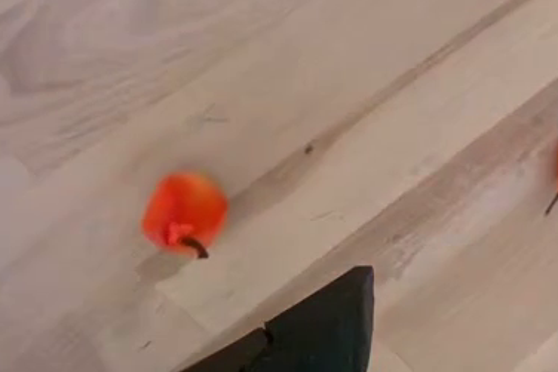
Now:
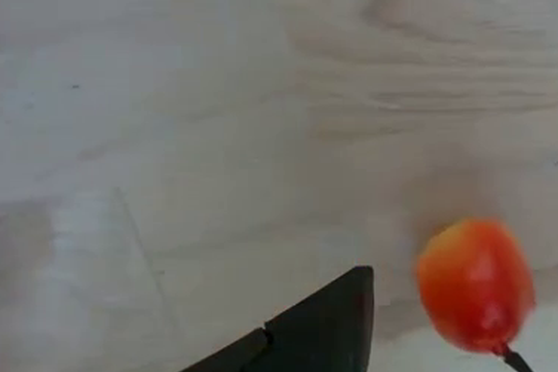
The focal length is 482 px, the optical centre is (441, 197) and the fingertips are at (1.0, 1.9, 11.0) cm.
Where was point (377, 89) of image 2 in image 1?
[55, 128]
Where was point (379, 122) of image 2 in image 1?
[68, 148]
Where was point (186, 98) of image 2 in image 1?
out of view
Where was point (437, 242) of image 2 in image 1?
[147, 205]
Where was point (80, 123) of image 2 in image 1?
out of view
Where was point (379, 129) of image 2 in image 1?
[70, 152]
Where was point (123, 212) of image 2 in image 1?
out of view
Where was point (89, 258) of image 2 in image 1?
out of view
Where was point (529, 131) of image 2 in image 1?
[171, 110]
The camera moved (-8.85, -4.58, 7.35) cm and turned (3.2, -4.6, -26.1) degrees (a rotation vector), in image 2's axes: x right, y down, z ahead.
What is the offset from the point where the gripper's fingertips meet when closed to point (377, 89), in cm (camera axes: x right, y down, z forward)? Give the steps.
Match in image 1: (55, 128)
Lens distortion: small
Without the rotation = (55, 128) rotated by (-3.2, 4.6, 26.1) degrees = (176, 14)
Parallax in x = 176 − 377 = -201 px
Pixels from centre = 176 − 441 = -265 px
Depth = (focal length × move right − pixels from centre × move ahead) ÷ parallax = (482 × (-8.85) − (-265) × 7.35) ÷ (-201) = (-4265.7 − (-1947.75)) ÷ (-201) = -2317.95 ÷ (-201) = 11.5 cm
Right of the camera = (x − centre x) × depth ÷ focal length = (377 − 441) × 11.5 ÷ 482 = -1.5 cm
Down from the camera = (y − centre y) × depth ÷ focal length = (89 − 197) × 11.5 ÷ 482 = -2.6 cm
Offset = (right, down, depth) − fingertips = (-1.5, -2.6, 11.5) − (1.0, 1.9, 11.0) = (-2.5, -4.5, 0.5) cm
Would the fingertips close on that exact spot? no
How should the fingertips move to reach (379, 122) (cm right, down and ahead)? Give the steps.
Match in image 1: (68, 148)
Lens distortion: small
Without the rotation = (68, 148) rotated by (-3.2, 4.6, 26.1) degrees = (178, 36)
Parallax in x = 178 − 379 = -201 px
Pixels from centre = 178 − 441 = -263 px
Depth = (focal length × move right − pixels from centre × move ahead) ÷ parallax = (482 × (-8.85) − (-263) × 7.35) ÷ (-201) = (-4265.7 − (-1933.05)) ÷ (-201) = -2332.65 ÷ (-201) = 11.6 cm
Right of the camera = (x − centre x) × depth ÷ focal length = (379 − 441) × 11.6 ÷ 482 = -1.5 cm
Down from the camera = (y − centre y) × depth ÷ focal length = (122 − 197) × 11.6 ÷ 482 = -1.8 cm
Offset = (right, down, depth) − fingertips = (-1.5, -1.8, 11.6) − (1.0, 1.9, 11.0) = (-2.5, -3.7, 0.6) cm
Would the fingertips close on that exact spot? no
